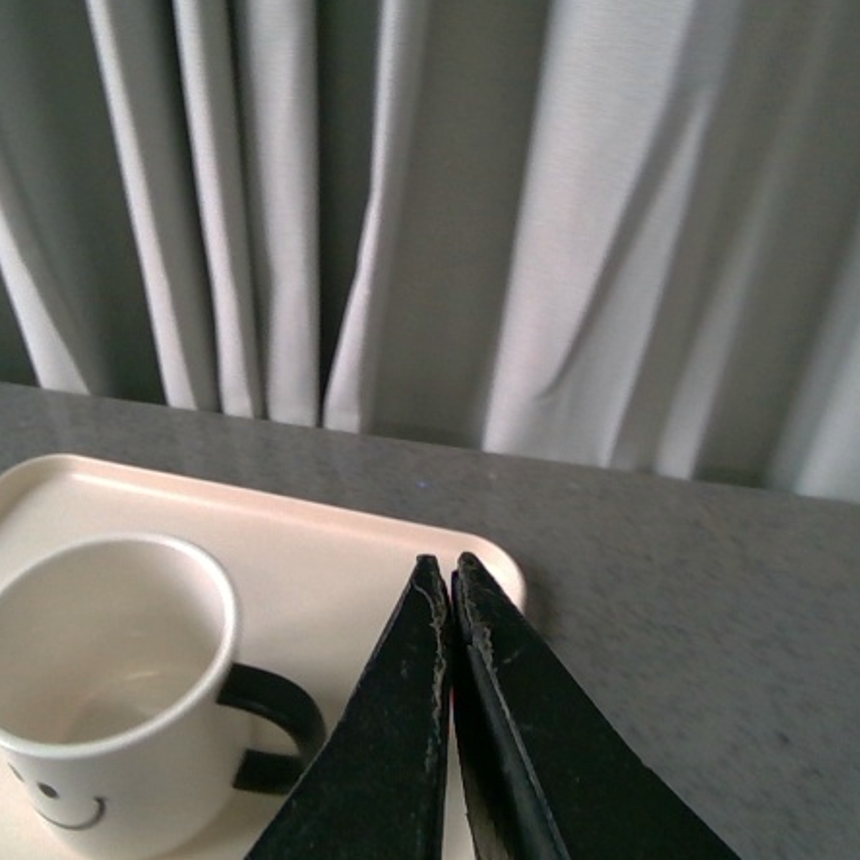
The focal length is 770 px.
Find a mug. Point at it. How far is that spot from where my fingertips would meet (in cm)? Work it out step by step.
Where the fingertips would meet: pixel (446, 577), depth ≈ 10.0 cm
Mug: pixel (99, 675), depth ≈ 33.6 cm
Forward = object depth − fingertip depth = 33.6 − 10.0 = 23.6 cm
Right of the fingertips ≈ -13.3 cm
Down from the fingertips ≈ 9.6 cm
Distance = √(forward² + right² + down²) = √(23.6² + (-13.3)² + 9.6²) = 28.7 cm
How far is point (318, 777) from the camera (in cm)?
6.3
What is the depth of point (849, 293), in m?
0.398
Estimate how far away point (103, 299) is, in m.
0.520
